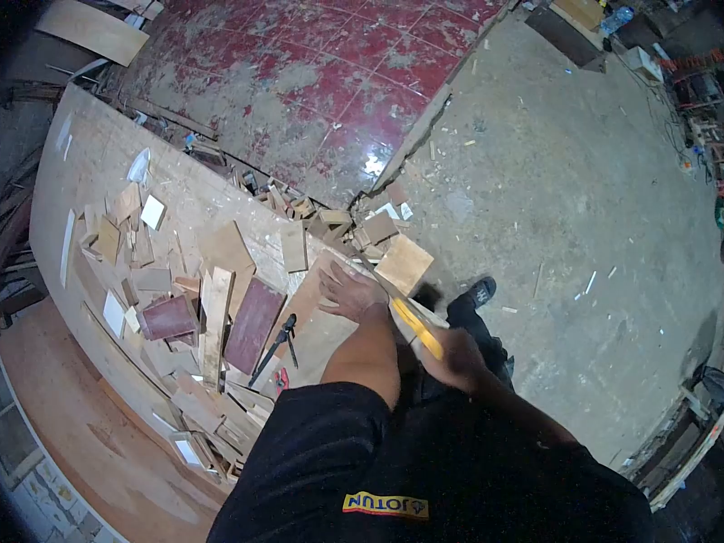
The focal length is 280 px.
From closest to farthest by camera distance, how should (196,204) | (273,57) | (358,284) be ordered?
(358,284)
(196,204)
(273,57)

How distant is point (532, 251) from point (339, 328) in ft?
3.755

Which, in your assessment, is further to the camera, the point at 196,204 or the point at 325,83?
the point at 325,83

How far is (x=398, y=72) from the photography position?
1025 mm

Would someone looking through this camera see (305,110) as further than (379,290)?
Yes

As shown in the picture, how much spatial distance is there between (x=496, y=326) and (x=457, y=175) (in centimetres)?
82.7

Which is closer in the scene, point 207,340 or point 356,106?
point 207,340

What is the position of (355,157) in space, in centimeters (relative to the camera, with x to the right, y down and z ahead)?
(-3.1, -49.9, 115.2)

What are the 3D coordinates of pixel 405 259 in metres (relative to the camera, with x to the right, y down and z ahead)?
(0.095, -0.026, 0.600)

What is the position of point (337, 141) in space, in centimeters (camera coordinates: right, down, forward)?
(-11.6, -58.1, 114.6)

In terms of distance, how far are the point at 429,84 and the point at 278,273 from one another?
41.47 inches

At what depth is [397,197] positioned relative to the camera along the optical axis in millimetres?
1271

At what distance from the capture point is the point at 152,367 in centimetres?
72.6

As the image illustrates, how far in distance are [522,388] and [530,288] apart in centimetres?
70.5

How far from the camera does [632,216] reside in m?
1.152

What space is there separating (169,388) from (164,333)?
10.10 inches

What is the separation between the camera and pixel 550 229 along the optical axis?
48.16 inches

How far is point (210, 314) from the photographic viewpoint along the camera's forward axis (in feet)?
2.139

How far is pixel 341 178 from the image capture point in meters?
1.180

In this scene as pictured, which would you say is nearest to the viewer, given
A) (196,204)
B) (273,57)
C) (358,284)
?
(358,284)

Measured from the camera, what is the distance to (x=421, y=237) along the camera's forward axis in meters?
1.313

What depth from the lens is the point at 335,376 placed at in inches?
11.46

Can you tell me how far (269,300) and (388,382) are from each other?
445 mm
